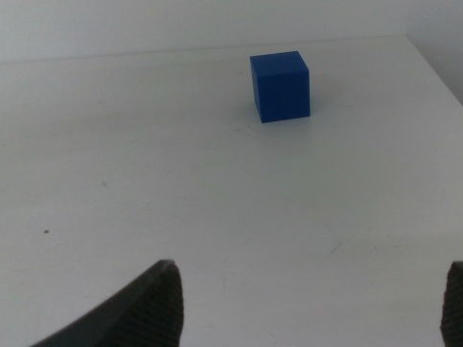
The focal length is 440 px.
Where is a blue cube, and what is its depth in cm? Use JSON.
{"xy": [282, 90], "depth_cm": 42.8}
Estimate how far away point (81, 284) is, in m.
0.289
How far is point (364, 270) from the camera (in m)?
0.288
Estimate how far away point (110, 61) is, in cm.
59.4
